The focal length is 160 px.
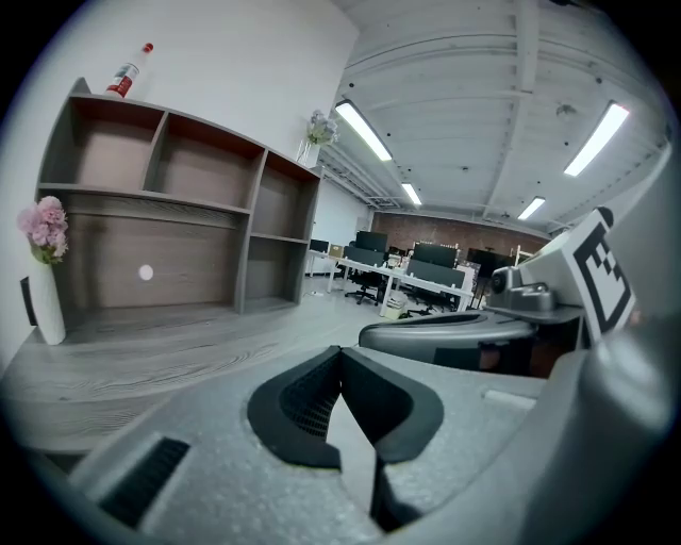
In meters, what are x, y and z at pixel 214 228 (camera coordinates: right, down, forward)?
(-0.433, -0.135, 0.454)

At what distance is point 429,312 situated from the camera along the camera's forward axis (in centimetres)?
293.8

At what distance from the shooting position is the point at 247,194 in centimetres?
45.5

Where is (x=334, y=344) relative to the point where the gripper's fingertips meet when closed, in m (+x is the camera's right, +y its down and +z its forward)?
(-0.028, 0.174, 0.338)

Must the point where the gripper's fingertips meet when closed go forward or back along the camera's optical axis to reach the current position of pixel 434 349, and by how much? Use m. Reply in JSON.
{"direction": "back", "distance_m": 0.042}

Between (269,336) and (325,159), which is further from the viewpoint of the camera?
(325,159)

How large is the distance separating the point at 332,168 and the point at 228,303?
4148 mm

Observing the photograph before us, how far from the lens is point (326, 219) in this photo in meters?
4.378

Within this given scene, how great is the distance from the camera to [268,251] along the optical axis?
2.141ft

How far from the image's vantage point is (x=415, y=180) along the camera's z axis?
3378 mm

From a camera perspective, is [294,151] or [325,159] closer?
[294,151]

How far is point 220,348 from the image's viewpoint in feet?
1.011

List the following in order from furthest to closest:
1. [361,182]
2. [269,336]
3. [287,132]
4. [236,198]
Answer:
[361,182], [287,132], [236,198], [269,336]

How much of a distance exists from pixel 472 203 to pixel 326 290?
14.120ft

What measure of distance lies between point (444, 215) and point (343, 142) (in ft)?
12.483

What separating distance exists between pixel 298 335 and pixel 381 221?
5.724m

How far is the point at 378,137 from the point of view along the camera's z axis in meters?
1.702

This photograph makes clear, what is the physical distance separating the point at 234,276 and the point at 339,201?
179.95 inches

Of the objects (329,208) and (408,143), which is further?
(329,208)

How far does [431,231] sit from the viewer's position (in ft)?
15.152

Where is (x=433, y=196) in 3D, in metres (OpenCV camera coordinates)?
(2.566, -1.998, 3.888)

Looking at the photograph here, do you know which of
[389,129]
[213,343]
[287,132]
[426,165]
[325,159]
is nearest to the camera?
[213,343]

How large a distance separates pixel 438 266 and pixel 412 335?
2.388 meters

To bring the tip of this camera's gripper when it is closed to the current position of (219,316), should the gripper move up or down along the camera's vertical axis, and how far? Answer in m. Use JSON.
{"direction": "down", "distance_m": 0.103}

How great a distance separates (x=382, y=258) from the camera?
2.610 metres

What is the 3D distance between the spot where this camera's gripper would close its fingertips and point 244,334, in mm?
414

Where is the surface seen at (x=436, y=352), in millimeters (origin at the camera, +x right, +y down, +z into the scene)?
(47, 42, 67)
